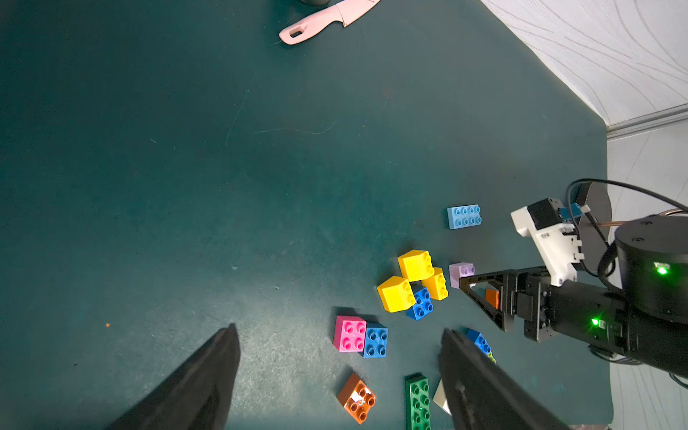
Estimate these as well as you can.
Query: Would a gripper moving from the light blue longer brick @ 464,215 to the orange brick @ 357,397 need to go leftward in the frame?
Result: yes
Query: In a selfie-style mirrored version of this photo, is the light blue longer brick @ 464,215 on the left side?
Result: yes
